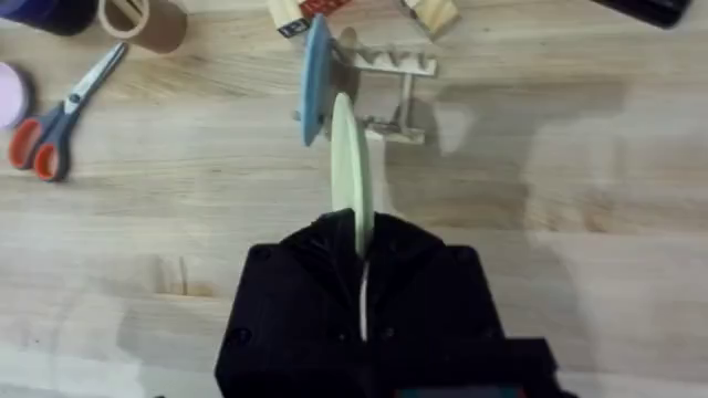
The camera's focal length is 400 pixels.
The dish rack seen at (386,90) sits 0.41 metres from the camera.
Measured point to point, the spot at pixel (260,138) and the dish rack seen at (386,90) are 0.15 metres apart.
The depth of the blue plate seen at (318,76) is 0.31 metres.
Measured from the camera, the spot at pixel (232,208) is 0.45 metres away.
